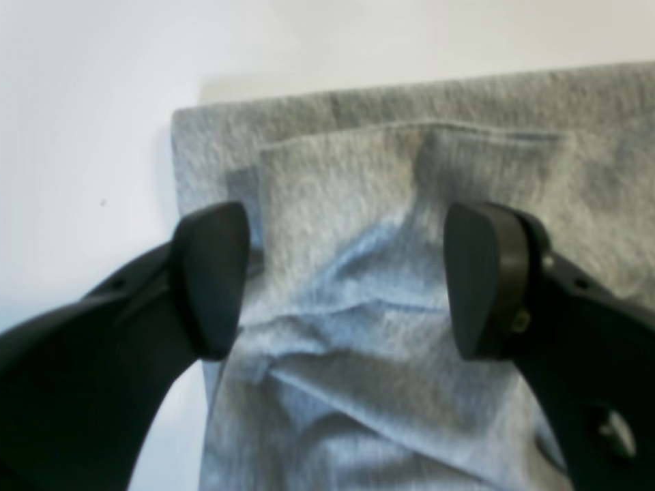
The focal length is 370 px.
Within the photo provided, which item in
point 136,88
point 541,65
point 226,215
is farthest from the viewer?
point 136,88

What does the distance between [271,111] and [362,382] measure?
0.109m

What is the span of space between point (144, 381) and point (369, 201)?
0.256 feet

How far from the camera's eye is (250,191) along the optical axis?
0.138 m

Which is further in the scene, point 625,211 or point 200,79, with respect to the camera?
point 200,79

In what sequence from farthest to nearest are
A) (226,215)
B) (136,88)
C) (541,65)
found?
(136,88)
(541,65)
(226,215)

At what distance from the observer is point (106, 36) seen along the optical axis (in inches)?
7.23

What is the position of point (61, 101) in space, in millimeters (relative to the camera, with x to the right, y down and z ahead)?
(-126, -69, 187)

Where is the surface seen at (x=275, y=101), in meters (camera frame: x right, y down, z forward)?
(-0.019, -0.054, 0.143)

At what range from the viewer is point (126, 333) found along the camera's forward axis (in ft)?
0.235

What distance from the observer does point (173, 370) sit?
0.279 ft

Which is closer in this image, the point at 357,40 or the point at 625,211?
the point at 625,211

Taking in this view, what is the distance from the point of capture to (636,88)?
0.425 feet

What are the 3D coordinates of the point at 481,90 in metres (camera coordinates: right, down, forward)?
(0.060, -0.060, 0.140)

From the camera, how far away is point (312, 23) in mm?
160

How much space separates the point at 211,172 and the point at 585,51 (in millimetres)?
149

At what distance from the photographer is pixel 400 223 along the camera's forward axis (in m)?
0.122

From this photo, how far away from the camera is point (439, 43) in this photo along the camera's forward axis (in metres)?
0.147

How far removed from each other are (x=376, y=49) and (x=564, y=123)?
8.0 centimetres

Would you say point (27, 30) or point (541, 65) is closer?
point (541, 65)

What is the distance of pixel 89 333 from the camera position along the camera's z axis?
0.213 feet

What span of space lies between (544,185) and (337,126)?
0.258 feet

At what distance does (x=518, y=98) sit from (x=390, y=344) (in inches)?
4.18
